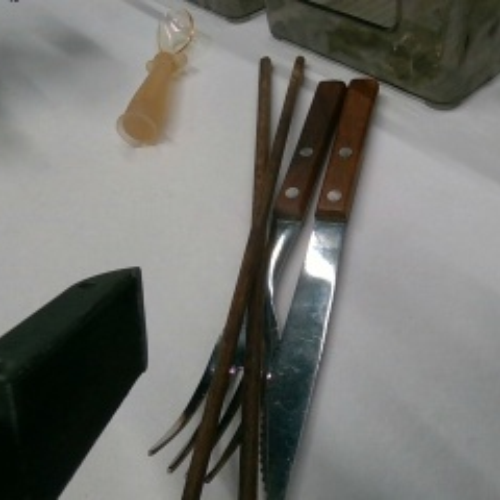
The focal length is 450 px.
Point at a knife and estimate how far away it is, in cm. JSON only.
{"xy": [290, 380], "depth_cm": 14.6}
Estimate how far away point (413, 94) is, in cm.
23.8
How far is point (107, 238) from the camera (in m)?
0.20
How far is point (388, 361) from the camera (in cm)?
14.8
